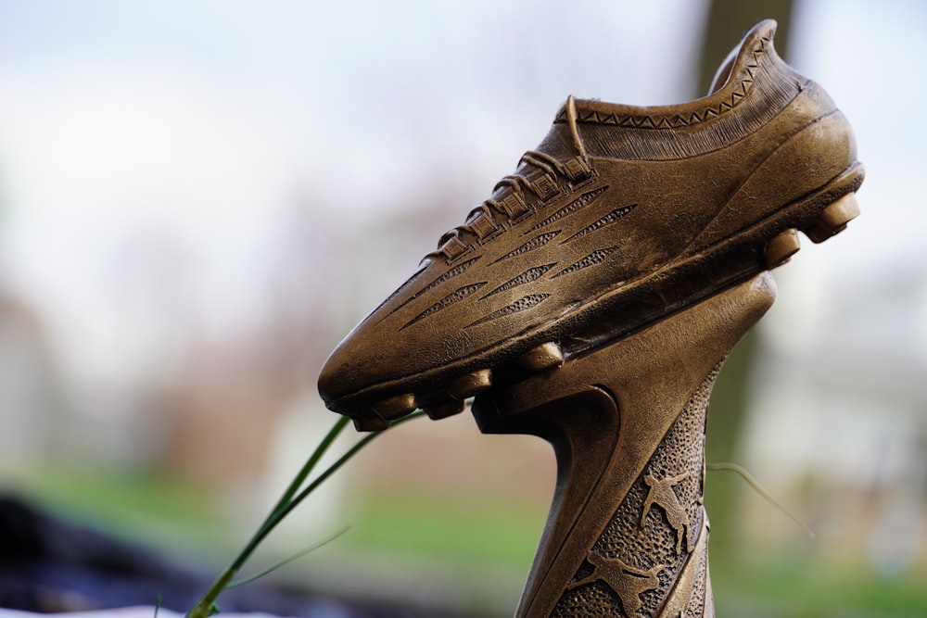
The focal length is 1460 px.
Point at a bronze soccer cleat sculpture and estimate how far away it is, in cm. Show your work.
Pixel: (608, 235)
Endpoints: (323, 395), (834, 106)
Span in pixels = √((834 - 323)² + (395 - 106)²) = 587 px
Real span ≈ 14.0 cm
Distance = focal length · real span / span in pixels = 1460 · 14.0 / 587 = 34.8 cm
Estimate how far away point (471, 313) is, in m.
0.339
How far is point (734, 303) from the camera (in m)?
0.356
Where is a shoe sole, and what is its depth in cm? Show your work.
Pixel: (611, 304)
Endpoints: (355, 426), (856, 200)
Span in pixels = √((856 - 355)² + (426 - 200)²) = 550 px
Real span ≈ 13.0 cm
Distance = focal length · real span / span in pixels = 1460 · 13.0 / 550 = 34.5 cm
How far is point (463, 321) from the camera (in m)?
0.339
